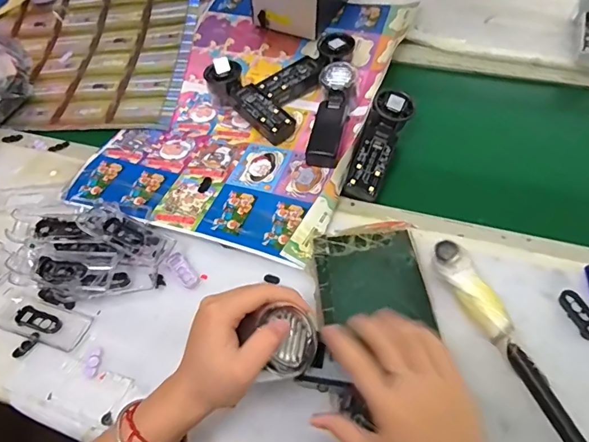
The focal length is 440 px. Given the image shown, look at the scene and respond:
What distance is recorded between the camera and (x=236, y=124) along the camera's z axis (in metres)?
0.677

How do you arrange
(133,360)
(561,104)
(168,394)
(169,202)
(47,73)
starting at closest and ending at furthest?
1. (168,394)
2. (133,360)
3. (169,202)
4. (561,104)
5. (47,73)

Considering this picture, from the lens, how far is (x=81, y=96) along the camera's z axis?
2.409ft

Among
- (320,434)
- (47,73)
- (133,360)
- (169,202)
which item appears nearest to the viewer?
(320,434)

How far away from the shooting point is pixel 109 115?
2.270 feet

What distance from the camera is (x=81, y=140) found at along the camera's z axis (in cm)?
66.0

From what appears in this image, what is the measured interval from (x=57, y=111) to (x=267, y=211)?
425 millimetres

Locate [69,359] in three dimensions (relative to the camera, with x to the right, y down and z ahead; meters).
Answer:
(-0.230, 0.142, 0.446)

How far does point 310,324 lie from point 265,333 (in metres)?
0.056

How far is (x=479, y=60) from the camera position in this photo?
0.735m

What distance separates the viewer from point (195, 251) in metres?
0.518

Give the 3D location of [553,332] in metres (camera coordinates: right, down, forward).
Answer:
(0.259, 0.112, 0.457)

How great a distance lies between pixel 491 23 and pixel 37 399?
2.823 ft

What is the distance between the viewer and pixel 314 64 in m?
0.702

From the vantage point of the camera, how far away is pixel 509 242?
52.2 centimetres

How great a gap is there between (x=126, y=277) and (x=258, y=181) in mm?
206

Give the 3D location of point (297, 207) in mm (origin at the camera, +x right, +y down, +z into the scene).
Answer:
(3, -17, 555)

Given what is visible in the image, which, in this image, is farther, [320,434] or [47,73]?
[47,73]

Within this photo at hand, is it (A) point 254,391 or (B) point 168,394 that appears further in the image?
(A) point 254,391

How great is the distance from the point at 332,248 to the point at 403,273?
0.080m

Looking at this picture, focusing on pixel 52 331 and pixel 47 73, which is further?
pixel 47 73

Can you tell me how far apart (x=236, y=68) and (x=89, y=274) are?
1.206ft

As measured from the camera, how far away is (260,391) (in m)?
0.422
